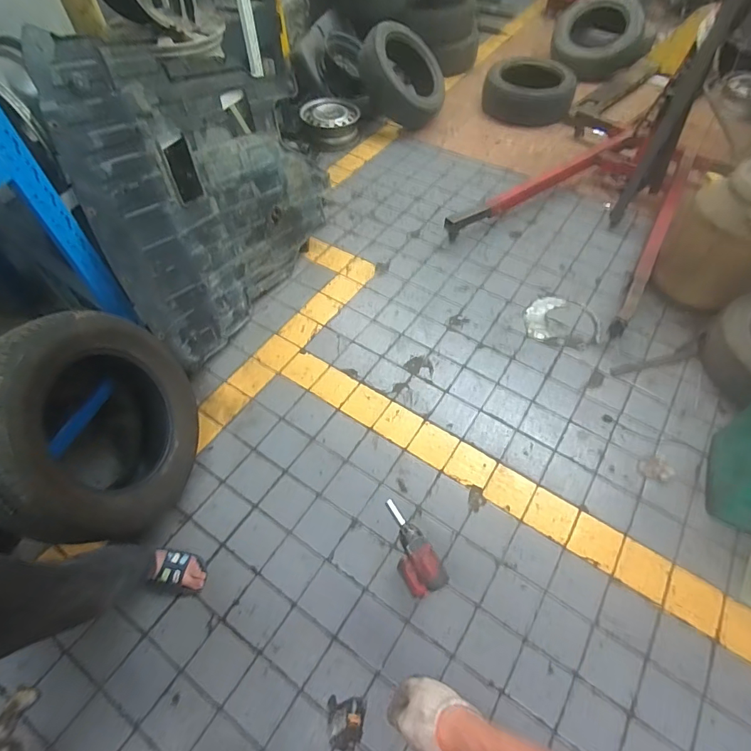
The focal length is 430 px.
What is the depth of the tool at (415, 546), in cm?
126.0
